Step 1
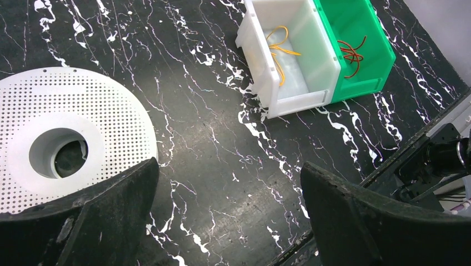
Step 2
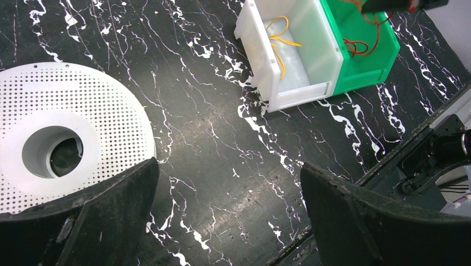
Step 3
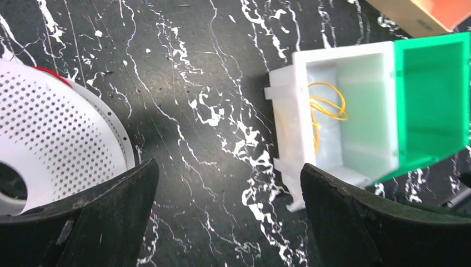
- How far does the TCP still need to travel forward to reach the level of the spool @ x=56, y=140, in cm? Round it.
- about 3 cm
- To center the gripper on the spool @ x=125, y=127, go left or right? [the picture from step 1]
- left
